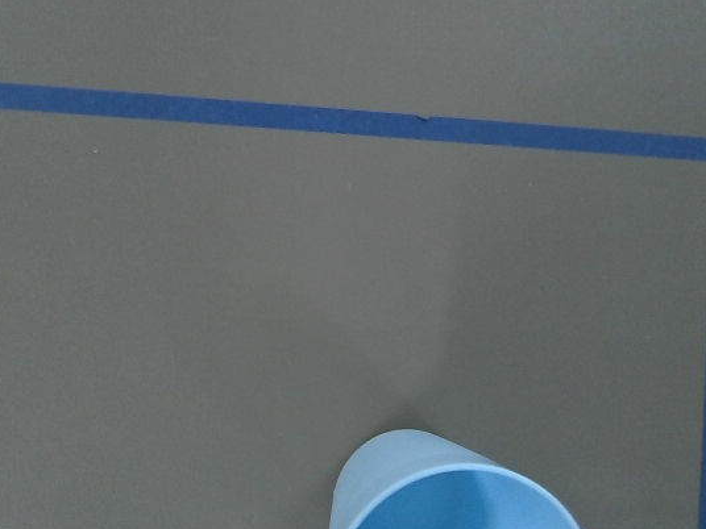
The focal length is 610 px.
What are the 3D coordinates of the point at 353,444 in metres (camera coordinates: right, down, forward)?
(0.000, 0.073, 0.245)

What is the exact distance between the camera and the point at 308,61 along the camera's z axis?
24.6cm

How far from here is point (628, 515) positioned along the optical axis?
0.843ft

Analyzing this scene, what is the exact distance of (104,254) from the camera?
23.6cm

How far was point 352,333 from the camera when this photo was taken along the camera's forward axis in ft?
0.807

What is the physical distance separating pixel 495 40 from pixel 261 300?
0.144 m

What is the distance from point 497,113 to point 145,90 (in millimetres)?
141

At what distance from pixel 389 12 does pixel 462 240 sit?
9.7cm

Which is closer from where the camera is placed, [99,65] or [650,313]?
[99,65]

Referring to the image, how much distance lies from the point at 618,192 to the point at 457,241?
2.85 inches

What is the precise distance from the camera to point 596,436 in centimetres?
25.6

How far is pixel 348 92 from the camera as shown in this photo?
248mm

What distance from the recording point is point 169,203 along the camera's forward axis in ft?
0.784

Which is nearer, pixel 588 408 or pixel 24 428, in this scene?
pixel 24 428

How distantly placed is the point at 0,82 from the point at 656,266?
274 mm

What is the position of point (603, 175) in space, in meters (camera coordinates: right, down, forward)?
(0.105, -0.037, 0.259)

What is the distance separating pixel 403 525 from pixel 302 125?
0.541ft

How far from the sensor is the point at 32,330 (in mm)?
232

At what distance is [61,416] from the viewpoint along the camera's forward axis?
233 mm

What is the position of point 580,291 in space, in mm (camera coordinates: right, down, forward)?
(95, 11, 257)
